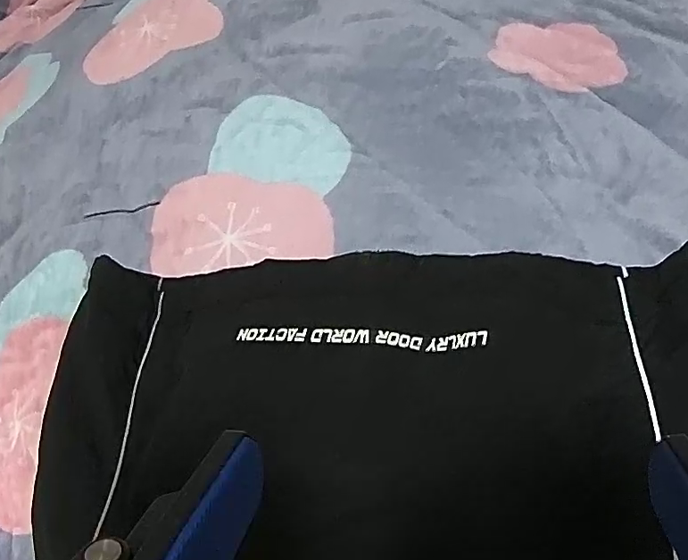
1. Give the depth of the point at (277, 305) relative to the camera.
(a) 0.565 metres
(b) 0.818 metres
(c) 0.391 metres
(c) 0.391 metres
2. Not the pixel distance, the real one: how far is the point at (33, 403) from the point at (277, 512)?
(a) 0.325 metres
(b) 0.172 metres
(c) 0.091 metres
(a) 0.325 metres
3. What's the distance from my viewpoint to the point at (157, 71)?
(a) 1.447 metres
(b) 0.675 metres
(b) 0.675 metres
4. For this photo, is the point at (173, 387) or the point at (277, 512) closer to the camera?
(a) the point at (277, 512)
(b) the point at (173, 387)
(a) the point at (277, 512)
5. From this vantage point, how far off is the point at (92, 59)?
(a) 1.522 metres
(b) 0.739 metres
(b) 0.739 metres
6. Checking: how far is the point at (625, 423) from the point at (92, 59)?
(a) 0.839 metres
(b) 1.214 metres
(a) 0.839 metres
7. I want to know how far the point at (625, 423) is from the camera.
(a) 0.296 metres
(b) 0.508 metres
(a) 0.296 metres
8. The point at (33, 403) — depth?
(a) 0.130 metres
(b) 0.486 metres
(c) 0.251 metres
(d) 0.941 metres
(b) 0.486 metres
